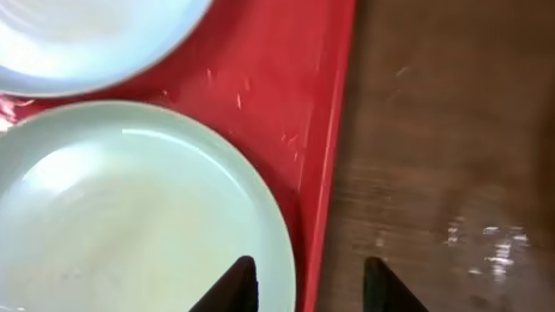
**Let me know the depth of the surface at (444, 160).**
225 millimeters

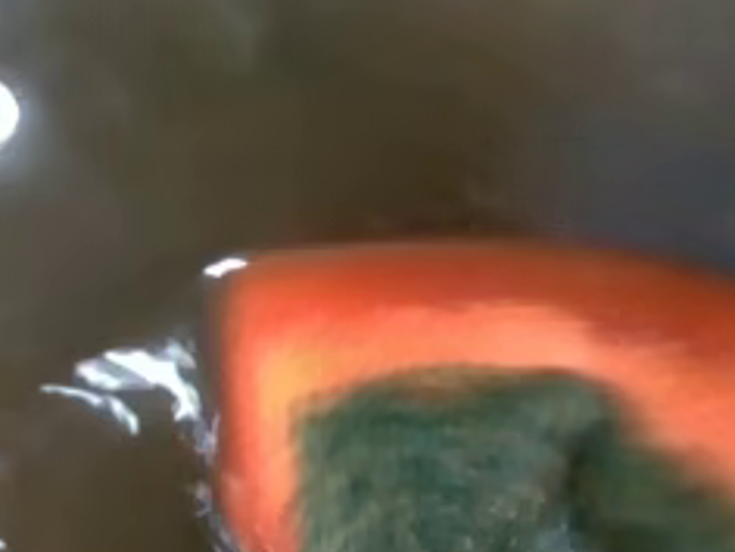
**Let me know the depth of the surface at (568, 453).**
77 millimeters

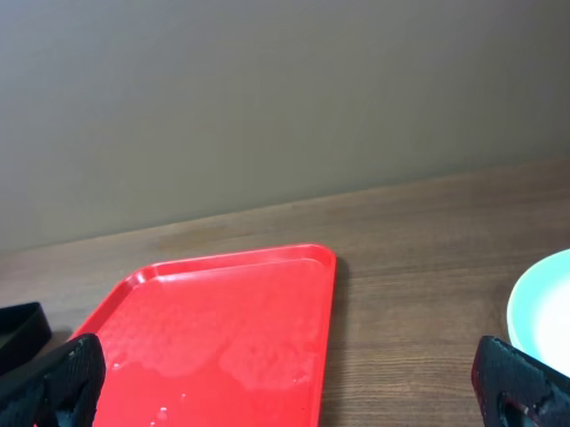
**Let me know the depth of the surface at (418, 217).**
496 millimeters

